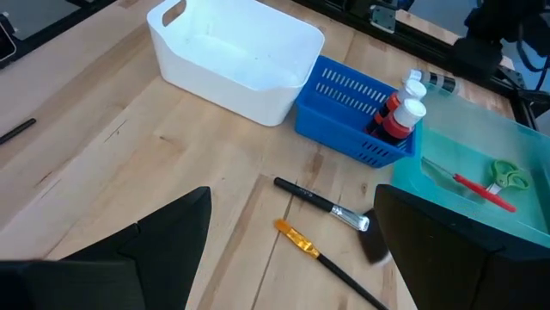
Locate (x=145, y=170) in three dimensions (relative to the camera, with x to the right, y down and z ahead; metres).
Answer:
(-0.135, 0.018, 0.295)

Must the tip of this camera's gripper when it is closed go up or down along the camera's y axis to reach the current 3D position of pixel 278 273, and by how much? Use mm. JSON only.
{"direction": "down", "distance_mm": 98}

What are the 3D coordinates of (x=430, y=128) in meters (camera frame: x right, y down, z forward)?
(0.256, -0.040, 0.453)

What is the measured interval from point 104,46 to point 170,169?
0.703 feet

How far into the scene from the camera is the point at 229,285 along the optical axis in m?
0.25

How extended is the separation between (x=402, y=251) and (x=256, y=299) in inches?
7.74

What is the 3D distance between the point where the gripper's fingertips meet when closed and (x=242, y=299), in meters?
0.18

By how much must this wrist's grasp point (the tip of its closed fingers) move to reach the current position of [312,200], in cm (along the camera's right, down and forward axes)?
(3.3, 3.4, 20.8)

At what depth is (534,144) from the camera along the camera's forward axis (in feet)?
1.36

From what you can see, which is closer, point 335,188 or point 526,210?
point 335,188

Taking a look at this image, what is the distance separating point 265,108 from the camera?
339mm

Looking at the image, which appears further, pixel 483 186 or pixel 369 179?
pixel 483 186

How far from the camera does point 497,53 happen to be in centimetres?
36.2

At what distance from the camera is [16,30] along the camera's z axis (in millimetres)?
324

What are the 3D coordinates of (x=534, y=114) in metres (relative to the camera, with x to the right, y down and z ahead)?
(0.515, -0.075, 0.548)

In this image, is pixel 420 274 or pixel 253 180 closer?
pixel 420 274

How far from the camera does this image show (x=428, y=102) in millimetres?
427

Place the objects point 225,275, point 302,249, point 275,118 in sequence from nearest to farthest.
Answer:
point 225,275 < point 302,249 < point 275,118

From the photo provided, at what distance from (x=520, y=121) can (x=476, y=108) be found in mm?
204

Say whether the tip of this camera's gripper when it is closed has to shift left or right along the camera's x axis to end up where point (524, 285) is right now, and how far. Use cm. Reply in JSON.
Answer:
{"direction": "right", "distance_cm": 3.8}

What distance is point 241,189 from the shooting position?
0.31 m

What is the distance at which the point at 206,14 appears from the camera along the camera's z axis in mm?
404

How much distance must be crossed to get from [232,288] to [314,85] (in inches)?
11.67

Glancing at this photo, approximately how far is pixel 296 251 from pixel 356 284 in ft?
0.22

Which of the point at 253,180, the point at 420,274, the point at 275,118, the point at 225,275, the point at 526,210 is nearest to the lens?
the point at 420,274

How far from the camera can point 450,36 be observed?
0.67 metres

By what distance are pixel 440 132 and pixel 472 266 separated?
1.477 feet
